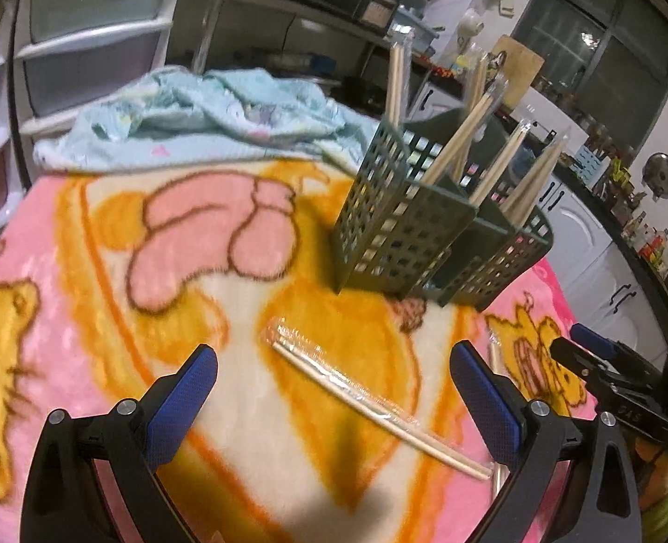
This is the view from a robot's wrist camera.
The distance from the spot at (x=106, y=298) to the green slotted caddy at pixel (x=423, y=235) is 9 inches.
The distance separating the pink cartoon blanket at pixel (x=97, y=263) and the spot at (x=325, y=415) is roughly 7 inches.
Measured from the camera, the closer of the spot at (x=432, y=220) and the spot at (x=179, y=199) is the spot at (x=432, y=220).
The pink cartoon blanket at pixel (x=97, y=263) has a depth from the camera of 6 inches.
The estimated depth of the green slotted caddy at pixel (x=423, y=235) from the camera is 8 inches.
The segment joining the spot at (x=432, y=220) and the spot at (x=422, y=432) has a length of 6 inches.
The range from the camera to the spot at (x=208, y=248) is 8 inches.
